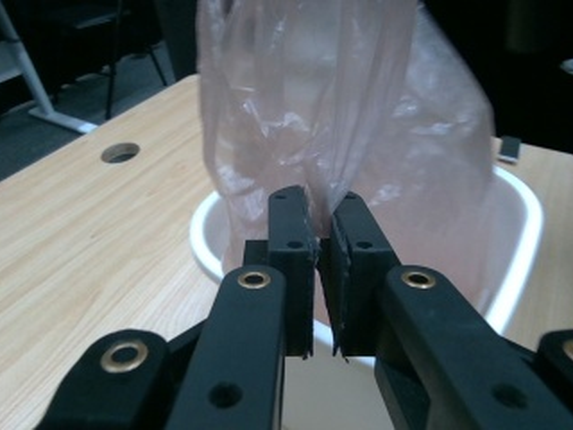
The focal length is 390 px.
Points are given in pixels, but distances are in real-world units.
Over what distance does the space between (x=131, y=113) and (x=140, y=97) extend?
158.1 cm

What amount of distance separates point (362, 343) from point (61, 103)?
2355 mm

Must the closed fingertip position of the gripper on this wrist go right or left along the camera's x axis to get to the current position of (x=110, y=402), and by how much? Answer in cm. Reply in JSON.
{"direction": "left", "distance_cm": 3.1}

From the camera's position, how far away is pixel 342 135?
0.116 m

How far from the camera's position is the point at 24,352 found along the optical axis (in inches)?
11.56

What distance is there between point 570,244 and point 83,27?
1.948 m

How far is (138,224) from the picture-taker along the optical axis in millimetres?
397

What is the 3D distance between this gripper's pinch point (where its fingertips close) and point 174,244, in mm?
285

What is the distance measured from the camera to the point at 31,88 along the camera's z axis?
70.24 inches

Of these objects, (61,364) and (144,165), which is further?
(144,165)

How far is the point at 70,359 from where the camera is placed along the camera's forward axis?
28.8 centimetres

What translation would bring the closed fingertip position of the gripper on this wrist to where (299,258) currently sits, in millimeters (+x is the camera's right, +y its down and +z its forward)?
(-5, 2, -32)

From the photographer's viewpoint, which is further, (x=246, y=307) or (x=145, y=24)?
(x=145, y=24)

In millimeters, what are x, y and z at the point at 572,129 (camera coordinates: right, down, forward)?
(743, -222, 1013)

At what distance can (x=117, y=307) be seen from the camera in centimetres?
32.2

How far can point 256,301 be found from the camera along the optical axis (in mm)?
67

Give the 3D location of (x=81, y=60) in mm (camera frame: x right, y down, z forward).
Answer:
(-1119, -846, 2093)

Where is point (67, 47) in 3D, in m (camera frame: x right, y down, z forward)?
(-1.144, -0.874, 1.997)

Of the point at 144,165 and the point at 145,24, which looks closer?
the point at 144,165

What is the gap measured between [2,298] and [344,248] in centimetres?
36.5

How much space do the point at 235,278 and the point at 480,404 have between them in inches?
1.72

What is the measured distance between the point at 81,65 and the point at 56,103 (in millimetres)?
265

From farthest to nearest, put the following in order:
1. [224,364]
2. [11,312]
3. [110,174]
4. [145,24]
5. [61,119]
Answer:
[145,24], [61,119], [110,174], [11,312], [224,364]

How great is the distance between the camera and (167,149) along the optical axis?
502mm

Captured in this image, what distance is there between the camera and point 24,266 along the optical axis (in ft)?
1.180

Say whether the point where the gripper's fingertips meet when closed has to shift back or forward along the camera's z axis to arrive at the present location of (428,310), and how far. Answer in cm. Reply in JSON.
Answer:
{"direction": "back", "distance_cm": 4.8}

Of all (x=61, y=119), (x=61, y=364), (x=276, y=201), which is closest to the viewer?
(x=276, y=201)
